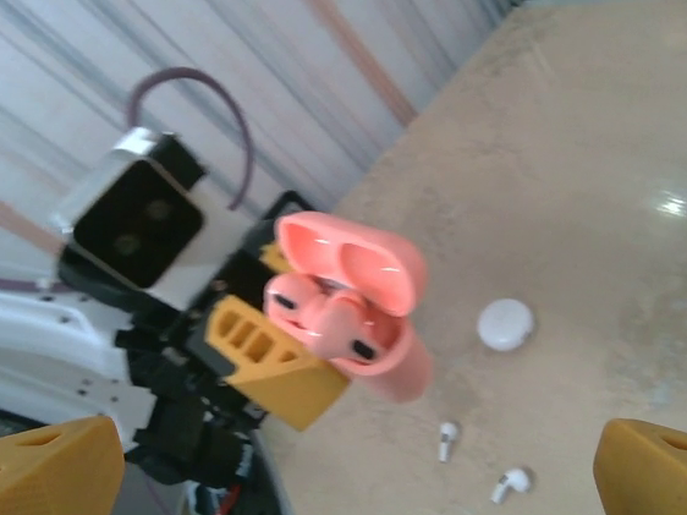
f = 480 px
Prompt: camera distance: the white earbuds seen at x=449, y=439 less than the point at x=248, y=215?
Response: Yes

Prompt: How far from the camera would you say the point at x=340, y=308 is? Use inches. Roughly is fine. Tell me briefly.
Response: The point at x=340, y=308 sits about 5 in away.

Prompt: Who's closer to the camera, the closed white case seen at x=506, y=323 or the point at x=280, y=17? Tell me briefly.
Response: The closed white case seen at x=506, y=323 is in front.

Prompt: What's the distance from my viewpoint to the point at x=352, y=22? Use inches. Roughly is fine. Tell me briefly.
Response: That's 30 in.

Prompt: Does the gap between the lens and the point at x=466, y=503 exceed 30 in?
Response: No

Prompt: Which is nearer in depth, the point at x=223, y=346 or the point at x=404, y=89? Tell me briefly.
Response: Should be the point at x=223, y=346.

